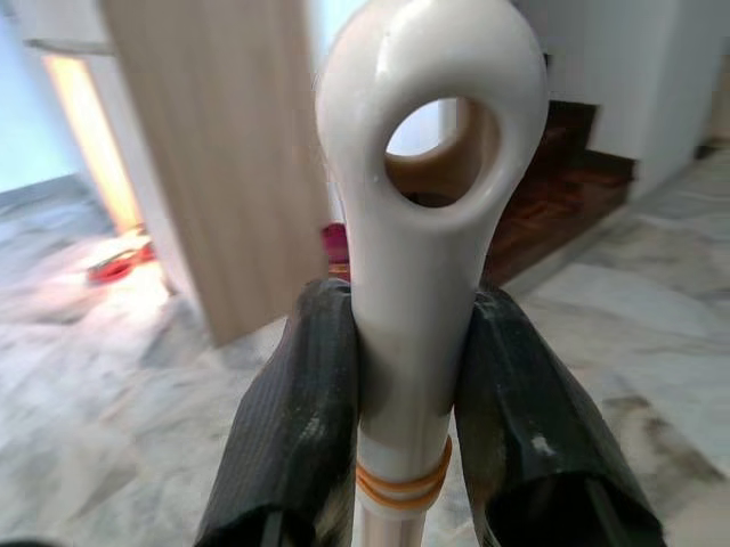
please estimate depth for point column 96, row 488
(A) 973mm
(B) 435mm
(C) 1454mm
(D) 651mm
(A) 973mm

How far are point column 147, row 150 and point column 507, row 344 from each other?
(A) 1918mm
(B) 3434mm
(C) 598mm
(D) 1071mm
(D) 1071mm

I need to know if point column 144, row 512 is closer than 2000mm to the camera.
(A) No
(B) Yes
(B) Yes

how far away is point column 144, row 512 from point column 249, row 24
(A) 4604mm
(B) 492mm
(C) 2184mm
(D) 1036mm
(D) 1036mm

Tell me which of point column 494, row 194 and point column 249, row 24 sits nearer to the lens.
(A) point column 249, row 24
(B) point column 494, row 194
(B) point column 494, row 194

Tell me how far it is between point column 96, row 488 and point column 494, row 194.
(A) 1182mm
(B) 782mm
(A) 1182mm

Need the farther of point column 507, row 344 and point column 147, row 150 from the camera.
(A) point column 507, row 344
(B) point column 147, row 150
(B) point column 147, row 150

